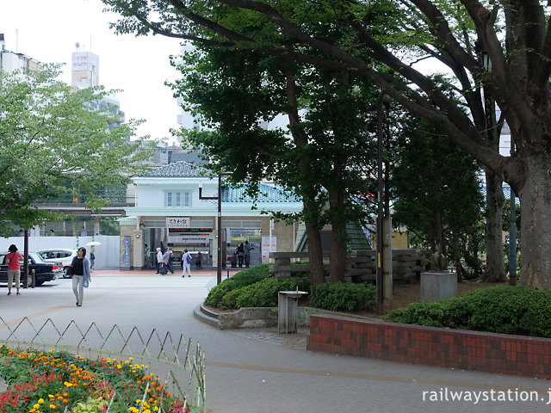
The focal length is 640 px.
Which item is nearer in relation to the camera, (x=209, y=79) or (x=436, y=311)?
(x=436, y=311)

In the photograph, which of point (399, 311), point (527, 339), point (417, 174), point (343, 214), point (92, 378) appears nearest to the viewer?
point (92, 378)

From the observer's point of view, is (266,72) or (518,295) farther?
(266,72)

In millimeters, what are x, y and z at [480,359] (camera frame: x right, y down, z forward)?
(2842, 2116, 8899)

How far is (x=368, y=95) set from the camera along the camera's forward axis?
1560 cm

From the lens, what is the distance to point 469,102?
62.1ft

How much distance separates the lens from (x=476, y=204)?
763 inches

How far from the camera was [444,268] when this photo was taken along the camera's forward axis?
533 inches

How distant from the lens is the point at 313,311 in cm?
1364

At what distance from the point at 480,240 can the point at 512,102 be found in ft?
41.9

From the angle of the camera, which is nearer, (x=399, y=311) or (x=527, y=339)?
(x=527, y=339)

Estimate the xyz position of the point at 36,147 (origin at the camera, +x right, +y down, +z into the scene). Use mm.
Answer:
(-7860, -1940, 20835)

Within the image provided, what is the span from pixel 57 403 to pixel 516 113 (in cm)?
838

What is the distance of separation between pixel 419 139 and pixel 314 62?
6.35 metres

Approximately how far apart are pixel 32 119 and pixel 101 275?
17660 millimetres

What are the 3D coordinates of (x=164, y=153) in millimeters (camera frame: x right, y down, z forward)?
(-13342, -6336, 76104)

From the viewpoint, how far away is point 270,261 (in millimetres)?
38878

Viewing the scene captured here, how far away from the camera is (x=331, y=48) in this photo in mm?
11767

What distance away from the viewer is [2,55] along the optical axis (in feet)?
220

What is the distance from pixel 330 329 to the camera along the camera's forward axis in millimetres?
10671

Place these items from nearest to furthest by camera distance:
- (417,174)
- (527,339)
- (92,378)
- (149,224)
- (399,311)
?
(92,378) < (527,339) < (399,311) < (417,174) < (149,224)

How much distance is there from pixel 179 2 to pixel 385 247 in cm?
635

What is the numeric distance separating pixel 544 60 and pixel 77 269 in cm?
1313
